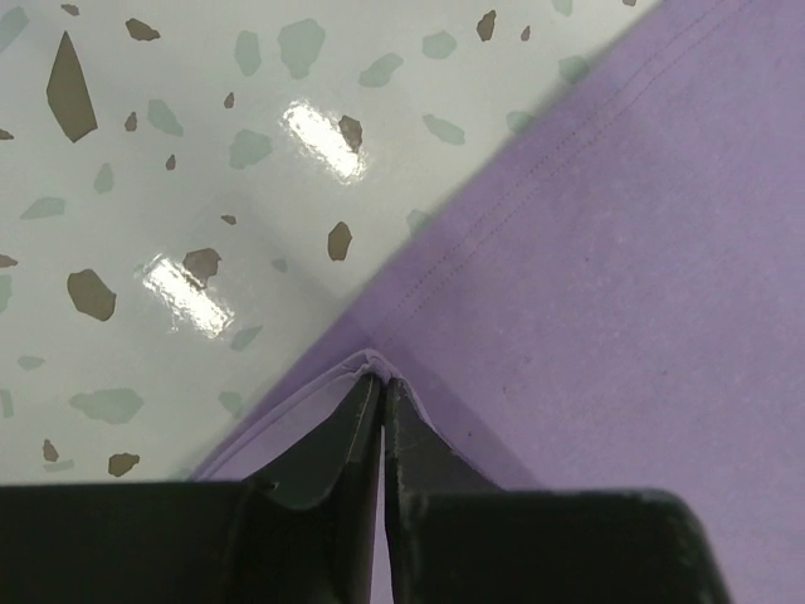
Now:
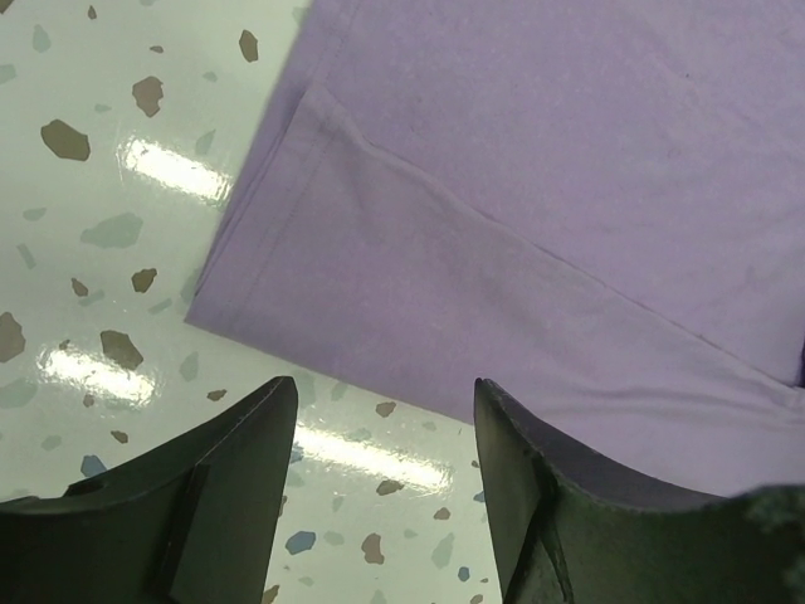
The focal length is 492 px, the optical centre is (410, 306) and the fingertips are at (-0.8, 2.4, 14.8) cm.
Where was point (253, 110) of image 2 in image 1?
[317, 314]
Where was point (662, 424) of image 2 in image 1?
out of view
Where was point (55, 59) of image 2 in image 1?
[112, 203]
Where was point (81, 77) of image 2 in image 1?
[132, 230]
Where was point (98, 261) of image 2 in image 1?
[80, 431]
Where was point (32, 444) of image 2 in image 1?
out of view
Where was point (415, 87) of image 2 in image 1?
[529, 344]
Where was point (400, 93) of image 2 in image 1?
[508, 346]
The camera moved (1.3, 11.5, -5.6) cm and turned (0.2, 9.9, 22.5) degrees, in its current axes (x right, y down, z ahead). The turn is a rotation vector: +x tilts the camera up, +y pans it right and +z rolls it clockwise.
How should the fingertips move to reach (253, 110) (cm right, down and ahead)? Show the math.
Same point in image 1: (317, 314)
Lens distortion: small
Corrected for the turn = (317, 314) rotated by (-0.2, -9.9, -22.5) degrees = (238, 370)
Disparity in y = 370 - 110 = 260 px
Pixels from centre = 370 - 306 = 64 px
Depth = (focal length * move down - pixels from centre * move ahead) / disparity = (492 * 11.5 - 64 * (-5.6)) / 260 = (5658 - (-358.4)) / 260 = 6016.4 / 260 = 23.1 cm
Right of the camera = (x - centre x) * depth / focal length = (253 - 410) * 23.1 / 492 = -7.4 cm
Down from the camera = (y - centre y) * depth / focal length = (110 - 306) * 23.1 / 492 = -9.2 cm
Offset = (right, down, depth) - fingertips = (-7.4, -9.2, 23.1) - (-0.8, 2.4, 14.8) = (-6.6, -11.6, 8.3) cm
Between the fingers? no
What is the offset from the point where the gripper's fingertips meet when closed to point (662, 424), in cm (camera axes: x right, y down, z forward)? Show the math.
Same point in image 1: out of view, so can't triangulate
Depth by eye: about 33.1 cm
Right of the camera: about 17.1 cm
Down from the camera: about 8.1 cm
Offset = (right, down, depth) - fingertips = (17.1, 8.1, 33.1) - (-0.8, 2.4, 14.8) = (17.9, 5.7, 18.3) cm
Between the fingers? no
